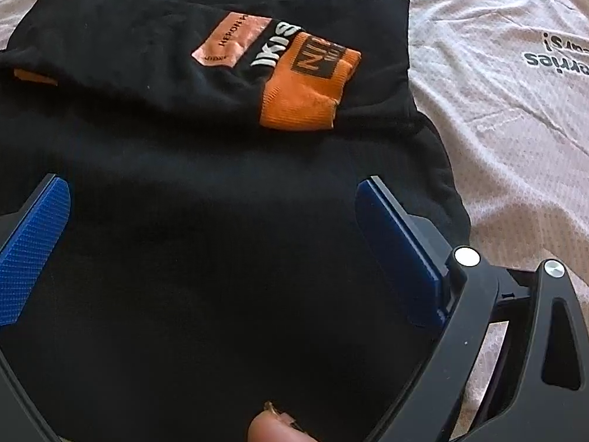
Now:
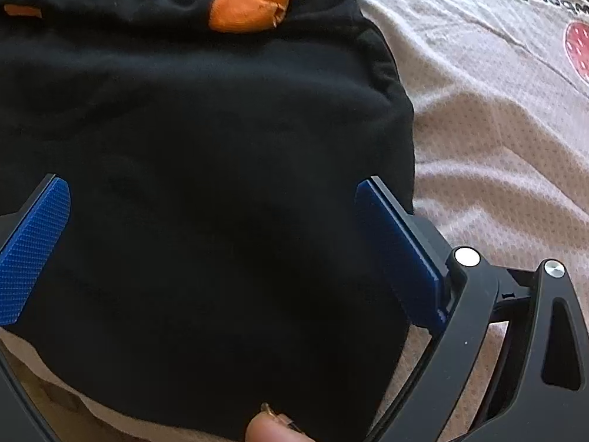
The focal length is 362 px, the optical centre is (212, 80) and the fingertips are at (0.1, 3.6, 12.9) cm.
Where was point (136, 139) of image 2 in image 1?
[193, 267]
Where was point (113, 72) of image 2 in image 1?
[159, 183]
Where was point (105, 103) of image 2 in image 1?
[154, 224]
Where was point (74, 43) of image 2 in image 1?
[101, 130]
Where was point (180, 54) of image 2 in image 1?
[229, 157]
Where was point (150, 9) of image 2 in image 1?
[189, 96]
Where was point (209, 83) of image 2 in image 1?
[270, 203]
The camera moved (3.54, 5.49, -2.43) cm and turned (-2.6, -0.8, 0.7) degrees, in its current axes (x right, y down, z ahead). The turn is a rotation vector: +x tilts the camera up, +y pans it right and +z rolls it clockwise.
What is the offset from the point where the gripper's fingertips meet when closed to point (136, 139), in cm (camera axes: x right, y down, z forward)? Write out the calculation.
Match in image 1: (193, 267)
Lens distortion: too large to triangulate
Depth by eye: about 19.3 cm
Right of the camera = (x - centre x) * depth / focal length = (136 - 212) * 19.3 / 362 = -4.1 cm
Down from the camera = (y - centre y) * depth / focal length = (139 - 80) * 19.3 / 362 = 3.1 cm
From the fingertips = (right, down, depth) - fingertips = (-4.1, 3.1, 19.3) - (0.1, 3.6, 12.9) = (-4.2, -0.5, 6.4) cm
If I closed now, would that point be between the fingertips? no
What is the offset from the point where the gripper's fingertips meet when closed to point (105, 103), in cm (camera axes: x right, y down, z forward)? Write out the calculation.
Match in image 1: (154, 224)
Lens distortion: too large to triangulate
Depth by eye: about 21.1 cm
Right of the camera: about -6.5 cm
Down from the camera: about 1.4 cm
From the fingertips = (right, down, depth) - fingertips = (-6.5, 1.4, 21.1) - (0.1, 3.6, 12.9) = (-6.6, -2.2, 8.2) cm
If I closed now, would that point be between the fingertips? no
